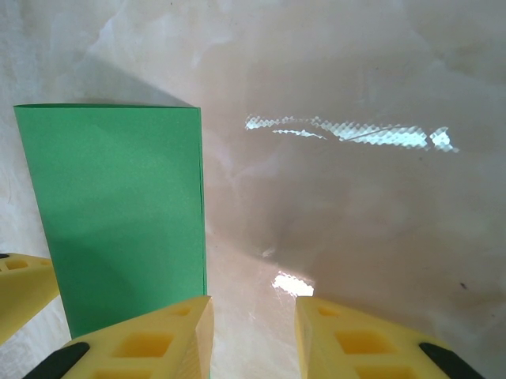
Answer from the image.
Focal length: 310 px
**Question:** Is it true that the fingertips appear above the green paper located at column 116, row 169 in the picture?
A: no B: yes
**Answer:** A

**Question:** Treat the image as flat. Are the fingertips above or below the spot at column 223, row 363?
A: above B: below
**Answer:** A

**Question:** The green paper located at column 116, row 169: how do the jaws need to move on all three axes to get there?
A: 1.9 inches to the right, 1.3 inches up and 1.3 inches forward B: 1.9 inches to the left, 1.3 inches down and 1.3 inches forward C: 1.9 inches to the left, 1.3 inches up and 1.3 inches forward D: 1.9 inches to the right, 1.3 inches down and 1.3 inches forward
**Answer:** C

